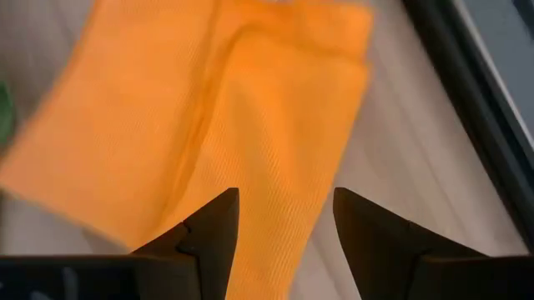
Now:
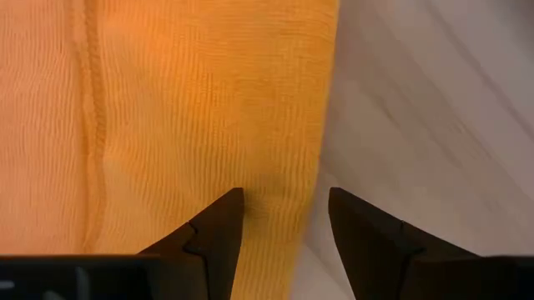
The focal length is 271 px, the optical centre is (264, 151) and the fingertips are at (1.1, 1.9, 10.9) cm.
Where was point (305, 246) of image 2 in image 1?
[311, 242]
